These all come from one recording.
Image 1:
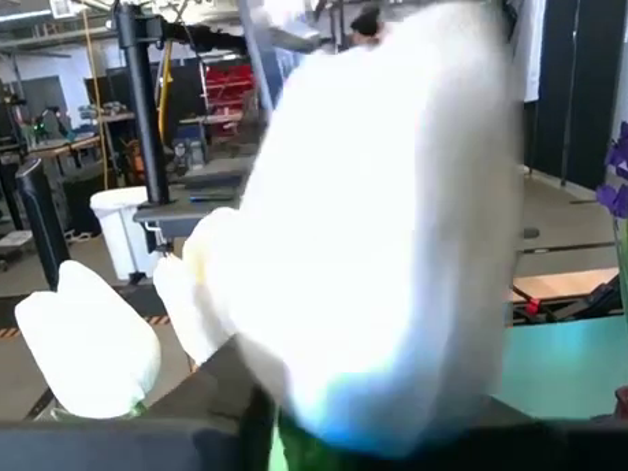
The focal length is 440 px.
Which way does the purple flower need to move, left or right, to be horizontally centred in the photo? Left
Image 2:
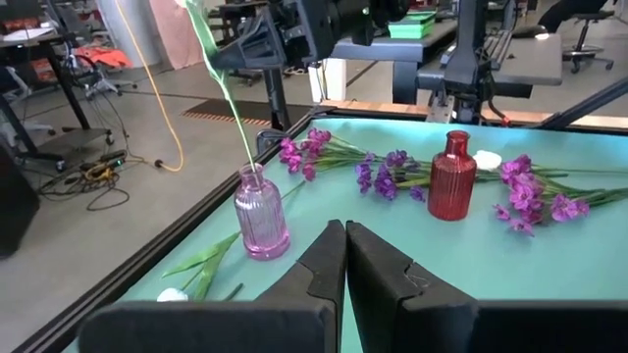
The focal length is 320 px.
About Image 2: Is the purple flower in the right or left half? Right
